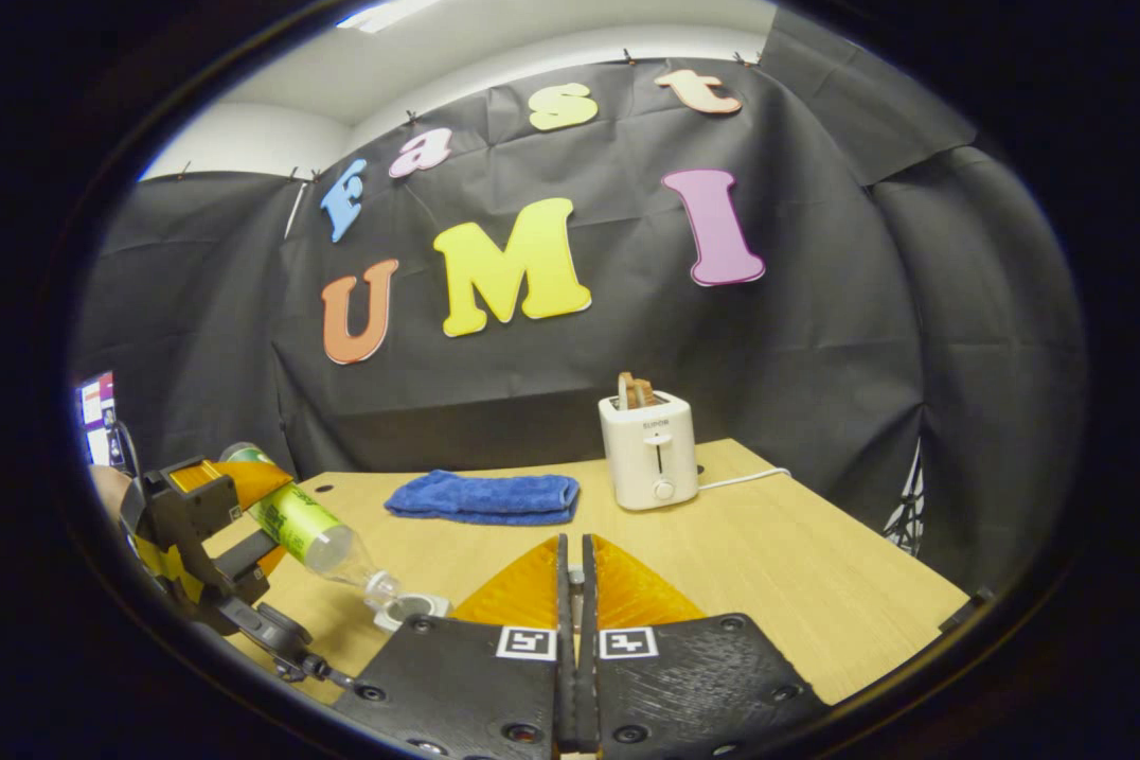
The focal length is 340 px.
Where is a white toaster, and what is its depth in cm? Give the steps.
Location: (647, 432)
Edges: (607, 455), (693, 445)
Apparent span = sqrt((693 - 607)**2 + (455 - 445)**2) = 87 px
Actual span ~ 12.0 cm
Depth = focal length * actual span / apparent span = 340 * 12.0 / 87 = 46.9 cm
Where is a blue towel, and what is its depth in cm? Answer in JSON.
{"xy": [441, 496], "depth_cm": 51.7}
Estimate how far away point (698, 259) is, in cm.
59.3
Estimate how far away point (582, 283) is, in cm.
67.3
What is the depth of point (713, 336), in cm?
62.6
